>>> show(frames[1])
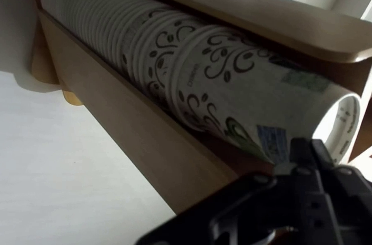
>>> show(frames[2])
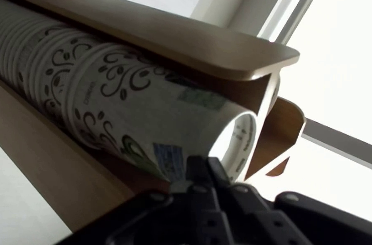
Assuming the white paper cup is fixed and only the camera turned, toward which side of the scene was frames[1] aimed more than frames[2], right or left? left
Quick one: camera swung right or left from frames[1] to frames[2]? right
